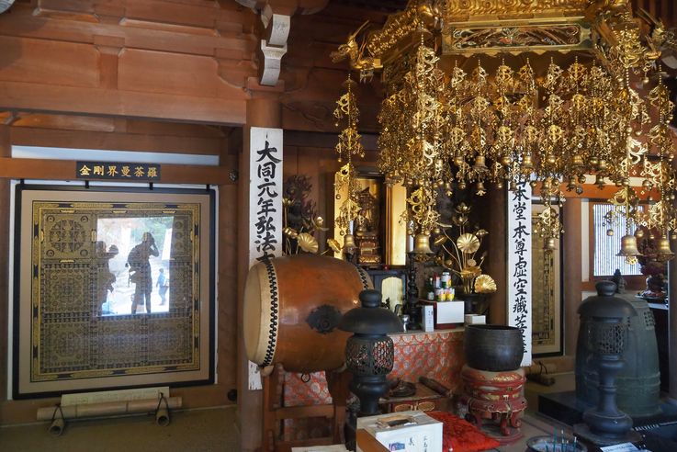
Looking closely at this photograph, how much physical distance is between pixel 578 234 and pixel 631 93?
3.93m

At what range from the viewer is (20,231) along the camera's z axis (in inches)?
185

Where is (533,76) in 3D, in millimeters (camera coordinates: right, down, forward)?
(1276, -978, 3242)

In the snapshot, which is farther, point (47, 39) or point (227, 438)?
point (227, 438)

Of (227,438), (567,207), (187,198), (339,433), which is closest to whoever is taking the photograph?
(339,433)

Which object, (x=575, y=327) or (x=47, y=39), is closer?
(x=47, y=39)

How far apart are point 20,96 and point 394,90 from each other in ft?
7.88

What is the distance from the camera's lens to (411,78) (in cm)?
278

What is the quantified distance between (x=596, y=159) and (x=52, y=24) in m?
3.64

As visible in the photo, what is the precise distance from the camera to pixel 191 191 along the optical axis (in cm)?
523

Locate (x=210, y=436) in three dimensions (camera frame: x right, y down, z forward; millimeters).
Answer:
(-1119, 1847, 4336)

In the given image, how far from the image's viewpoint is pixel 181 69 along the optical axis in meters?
3.45

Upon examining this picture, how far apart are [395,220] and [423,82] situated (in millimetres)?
2176

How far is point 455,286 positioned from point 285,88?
8.62 ft

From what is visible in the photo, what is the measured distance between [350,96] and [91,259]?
319 cm

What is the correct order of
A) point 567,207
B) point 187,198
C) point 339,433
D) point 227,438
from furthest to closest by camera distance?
point 567,207 → point 187,198 → point 227,438 → point 339,433

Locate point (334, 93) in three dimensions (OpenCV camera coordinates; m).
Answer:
(-0.03, -1.08, 4.01)

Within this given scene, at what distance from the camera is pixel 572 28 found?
9.07 feet

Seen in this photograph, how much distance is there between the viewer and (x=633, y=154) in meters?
2.83

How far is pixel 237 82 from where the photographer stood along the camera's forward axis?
11.8ft

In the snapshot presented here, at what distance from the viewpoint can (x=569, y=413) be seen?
452 centimetres

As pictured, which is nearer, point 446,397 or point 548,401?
point 446,397

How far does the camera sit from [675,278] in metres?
5.11
